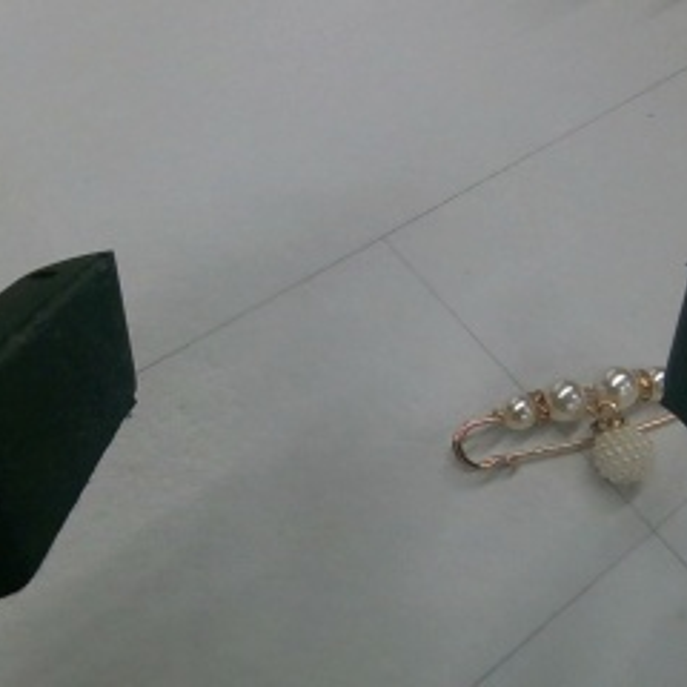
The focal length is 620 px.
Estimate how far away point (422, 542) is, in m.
0.125
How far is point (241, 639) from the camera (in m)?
0.116
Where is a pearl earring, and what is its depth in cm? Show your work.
Position in the image: (571, 402)
Opposite edges: (462, 425), (665, 425)
Size in pixels = 665 - 462 = 203 px
Physical size ≈ 4.5 cm
Depth = focal length · physical size / size in pixels = 620 · 4.5 / 203 = 13.7 cm
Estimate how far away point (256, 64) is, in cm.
20.0
